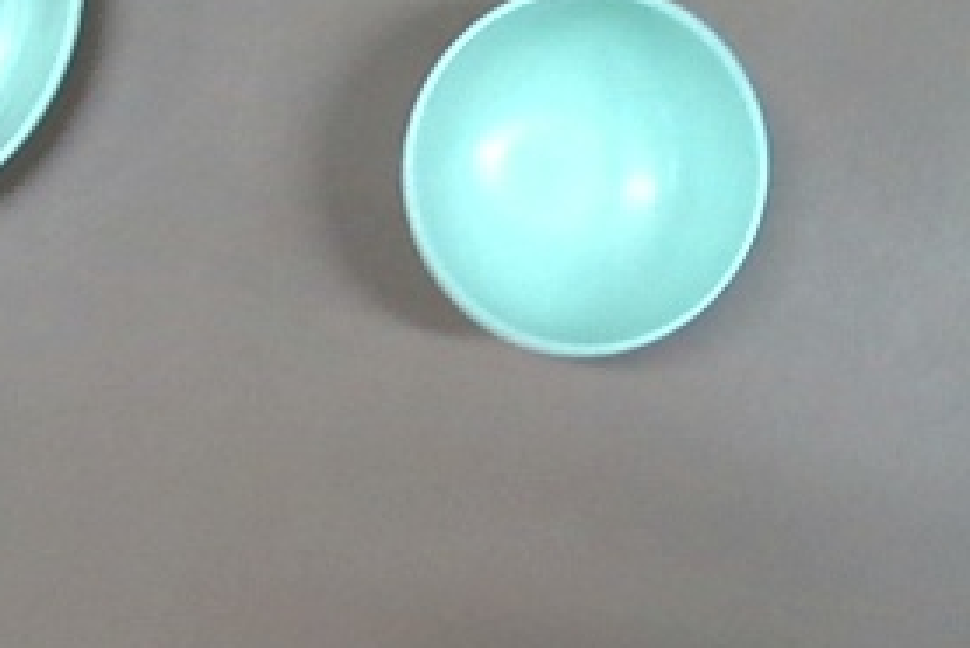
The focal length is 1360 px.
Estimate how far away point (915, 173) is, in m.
0.558
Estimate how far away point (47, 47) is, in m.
0.519
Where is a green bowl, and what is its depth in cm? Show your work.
Pixel: (586, 145)
Endpoints: (404, 169), (765, 169)
Apparent size = 765 − 404 = 361 px
Physical size ≈ 13.5 cm
Distance from the camera = focal length × physical size / apparent size = 1360 × 13.5 / 361 = 50.9 cm
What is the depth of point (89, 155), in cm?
54.1
